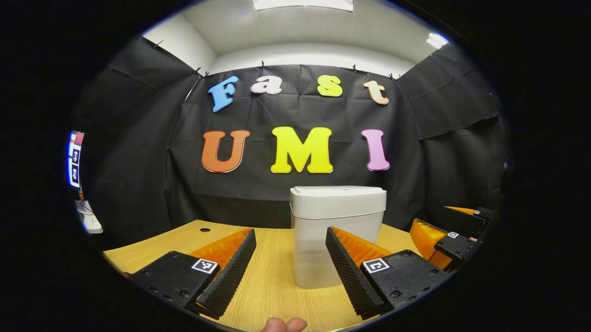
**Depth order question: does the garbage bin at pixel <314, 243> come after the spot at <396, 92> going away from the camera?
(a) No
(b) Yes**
a

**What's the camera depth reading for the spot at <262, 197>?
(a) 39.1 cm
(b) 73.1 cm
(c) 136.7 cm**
b

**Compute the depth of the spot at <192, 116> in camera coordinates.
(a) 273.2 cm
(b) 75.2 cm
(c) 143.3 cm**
b

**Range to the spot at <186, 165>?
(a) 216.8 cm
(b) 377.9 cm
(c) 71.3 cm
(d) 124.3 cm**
c

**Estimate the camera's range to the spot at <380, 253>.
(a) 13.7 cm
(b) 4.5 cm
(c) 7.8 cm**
c

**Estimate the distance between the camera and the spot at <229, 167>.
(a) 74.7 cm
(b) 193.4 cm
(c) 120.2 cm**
a

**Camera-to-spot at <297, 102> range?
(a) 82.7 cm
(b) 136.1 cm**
a

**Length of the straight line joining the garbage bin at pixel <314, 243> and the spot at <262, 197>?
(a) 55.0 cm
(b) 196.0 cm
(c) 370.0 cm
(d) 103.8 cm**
a

